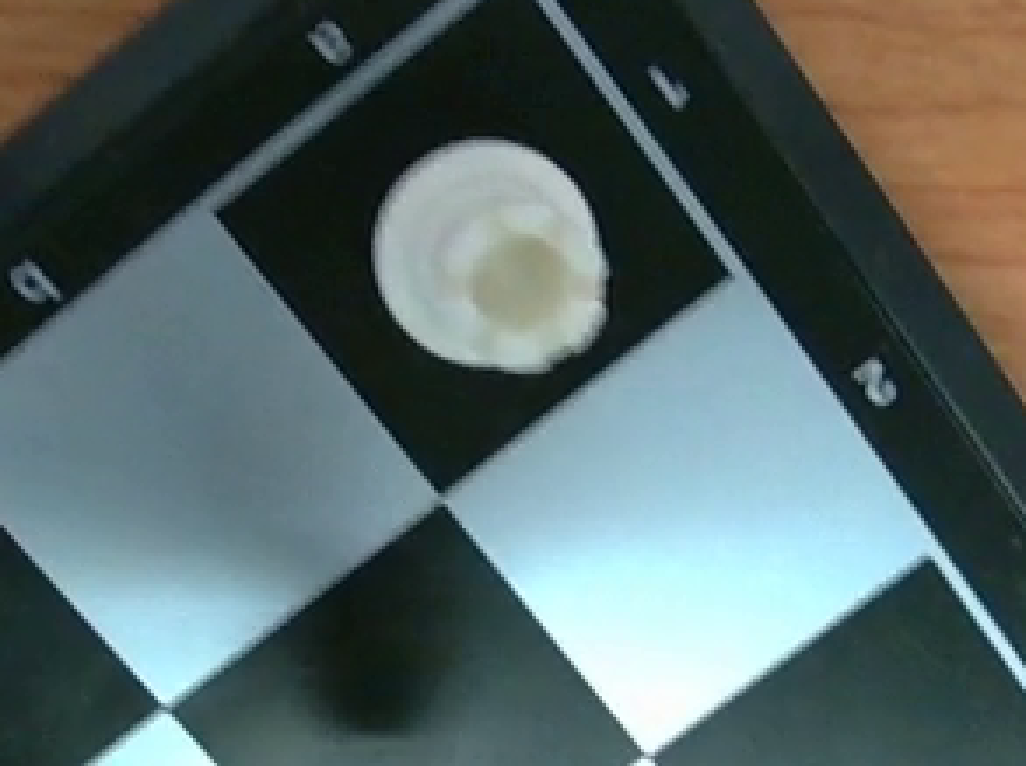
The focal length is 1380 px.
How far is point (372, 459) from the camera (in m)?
0.12
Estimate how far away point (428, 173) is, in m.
0.11
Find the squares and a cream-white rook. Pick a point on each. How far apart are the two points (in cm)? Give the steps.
Squares: pixel (131, 477), depth ≈ 11.9 cm
Cream-white rook: pixel (495, 260), depth ≈ 8.9 cm
Difference in the image plane ≈ 3.3 cm
Depth difference = 11.9 - 8.9 = 3.0 cm
Distance = √(difference in the image plane² + depth difference²) = √(3.3² + 3.0²) = 4.5 cm
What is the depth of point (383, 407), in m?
0.12
